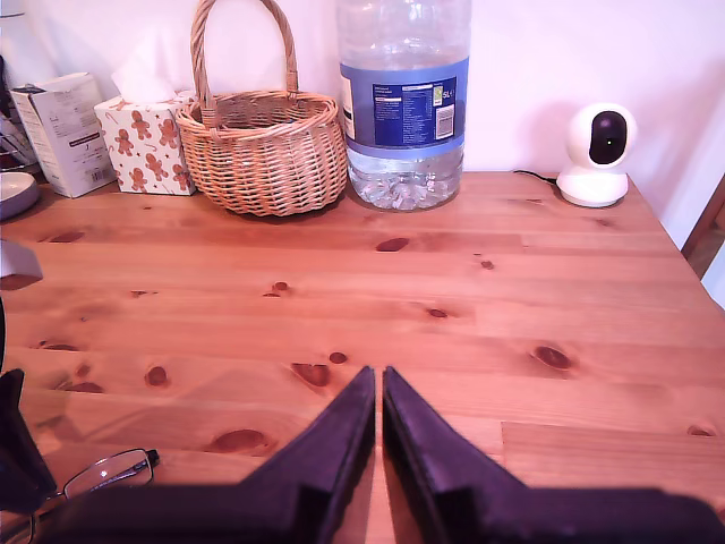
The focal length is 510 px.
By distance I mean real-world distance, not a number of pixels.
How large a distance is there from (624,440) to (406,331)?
0.192m

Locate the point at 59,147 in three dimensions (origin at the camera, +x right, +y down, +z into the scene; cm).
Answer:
(-43.3, -17.7, 71.8)

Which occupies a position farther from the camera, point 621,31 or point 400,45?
point 621,31

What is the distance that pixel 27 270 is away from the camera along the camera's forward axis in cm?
30.6

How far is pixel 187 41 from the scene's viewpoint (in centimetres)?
71.1

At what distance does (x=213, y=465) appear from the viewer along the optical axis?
0.359 m

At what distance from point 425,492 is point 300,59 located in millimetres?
732

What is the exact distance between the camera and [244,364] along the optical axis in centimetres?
44.3

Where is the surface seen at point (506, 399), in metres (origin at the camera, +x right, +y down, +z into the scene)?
(0.106, 0.096, 0.397)

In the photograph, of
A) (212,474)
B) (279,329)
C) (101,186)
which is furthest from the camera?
(101,186)

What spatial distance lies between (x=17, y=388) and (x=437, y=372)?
300 millimetres

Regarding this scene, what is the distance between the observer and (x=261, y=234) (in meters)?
0.639

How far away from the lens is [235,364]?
1.455ft

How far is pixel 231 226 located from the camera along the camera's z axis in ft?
2.167

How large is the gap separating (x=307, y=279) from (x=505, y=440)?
0.271 m

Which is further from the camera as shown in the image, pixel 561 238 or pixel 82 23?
pixel 82 23

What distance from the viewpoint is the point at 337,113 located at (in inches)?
25.37
